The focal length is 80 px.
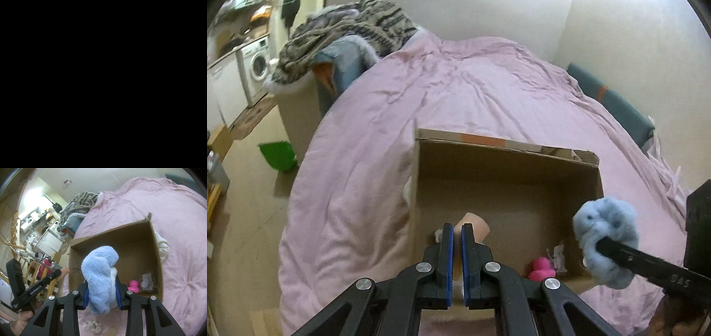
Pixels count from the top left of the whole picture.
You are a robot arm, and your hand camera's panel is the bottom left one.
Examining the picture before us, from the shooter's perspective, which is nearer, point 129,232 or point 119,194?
point 129,232

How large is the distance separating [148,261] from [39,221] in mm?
3547

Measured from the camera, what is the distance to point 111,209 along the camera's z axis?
654 millimetres

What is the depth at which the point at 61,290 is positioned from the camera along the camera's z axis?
4.199ft

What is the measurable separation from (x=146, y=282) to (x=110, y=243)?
0.174 metres

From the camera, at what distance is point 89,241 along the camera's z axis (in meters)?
0.250

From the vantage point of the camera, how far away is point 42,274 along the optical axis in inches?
55.80

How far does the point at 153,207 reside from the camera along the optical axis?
0.370 meters

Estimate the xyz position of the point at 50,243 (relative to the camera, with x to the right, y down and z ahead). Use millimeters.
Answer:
(-1750, -469, 2239)

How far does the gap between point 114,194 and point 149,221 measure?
1.302 m

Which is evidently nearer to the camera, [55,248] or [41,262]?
[41,262]

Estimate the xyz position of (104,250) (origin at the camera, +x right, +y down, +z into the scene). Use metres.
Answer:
(0.002, -0.009, 0.103)

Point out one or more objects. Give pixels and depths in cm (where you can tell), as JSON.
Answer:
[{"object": "white cloth", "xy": [162, 245], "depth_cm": 20.6}, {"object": "cream scrunchie", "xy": [92, 325], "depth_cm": 19.2}, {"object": "open cardboard box", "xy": [157, 250], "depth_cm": 13.4}, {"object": "pink rubber duck", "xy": [134, 286], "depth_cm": 20.5}, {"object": "small clear packet", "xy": [146, 282]}, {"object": "fluffy light-blue plush toy", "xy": [99, 276], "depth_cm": 9.0}]

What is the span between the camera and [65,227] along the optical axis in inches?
21.18

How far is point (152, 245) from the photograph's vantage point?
0.695 ft

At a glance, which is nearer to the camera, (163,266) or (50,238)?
(163,266)

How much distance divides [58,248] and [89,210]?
2.303 meters

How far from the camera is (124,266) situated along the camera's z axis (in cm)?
26.2
